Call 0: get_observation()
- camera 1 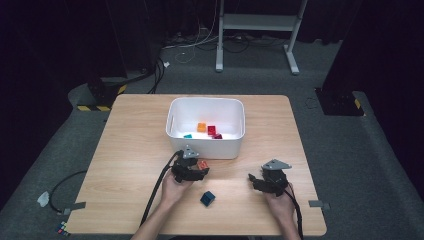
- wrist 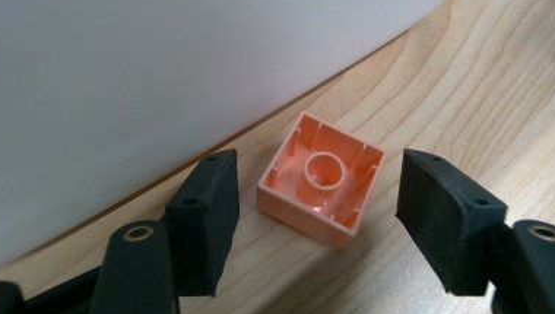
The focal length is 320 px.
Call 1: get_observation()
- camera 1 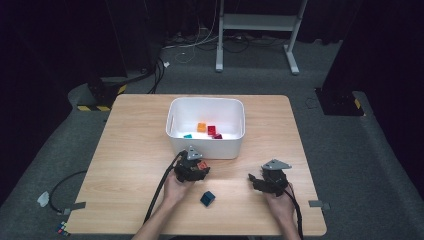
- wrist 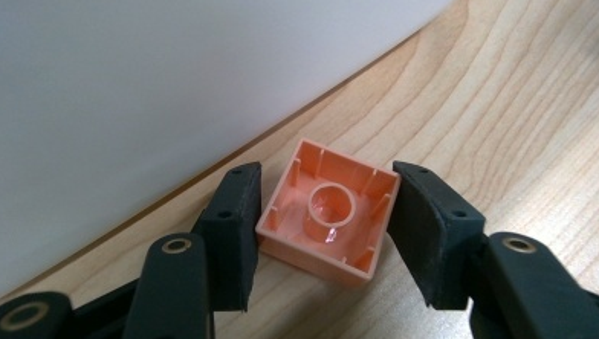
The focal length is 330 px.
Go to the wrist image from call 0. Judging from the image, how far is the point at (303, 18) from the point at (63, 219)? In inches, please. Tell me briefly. I get 3.4 in.
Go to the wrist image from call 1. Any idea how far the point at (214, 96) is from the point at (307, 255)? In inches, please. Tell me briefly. About 1.7 in, straight-line.
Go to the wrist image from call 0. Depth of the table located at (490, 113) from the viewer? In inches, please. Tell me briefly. 5.7 in.
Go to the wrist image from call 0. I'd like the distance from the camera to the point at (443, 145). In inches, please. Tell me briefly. That's 5.3 in.
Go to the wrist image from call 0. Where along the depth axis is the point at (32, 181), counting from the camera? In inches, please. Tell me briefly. About 2.8 in from the camera.
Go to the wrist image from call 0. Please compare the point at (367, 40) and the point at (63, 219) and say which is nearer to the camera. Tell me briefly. I'd say the point at (63, 219).
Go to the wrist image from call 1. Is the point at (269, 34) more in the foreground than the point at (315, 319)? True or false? true
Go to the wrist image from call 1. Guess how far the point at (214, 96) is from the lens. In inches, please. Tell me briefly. I'd estimate 3.1 in.
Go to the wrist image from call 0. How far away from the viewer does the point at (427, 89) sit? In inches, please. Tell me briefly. Looks like 5.8 in.
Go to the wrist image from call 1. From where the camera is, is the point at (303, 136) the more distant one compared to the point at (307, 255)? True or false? true
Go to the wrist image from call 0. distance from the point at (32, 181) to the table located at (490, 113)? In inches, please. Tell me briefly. Best guess: 6.7 in.
